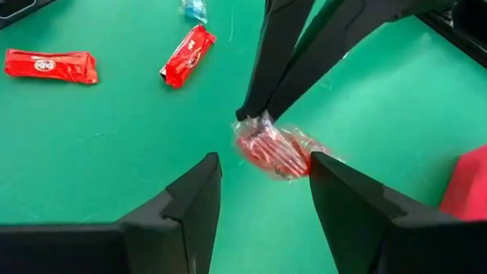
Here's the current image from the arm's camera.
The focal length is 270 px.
[request] my fingertips and the red candy seen at (69,67), less than 0.1 meters apart?
[A] Yes
[B] No
[reply] B
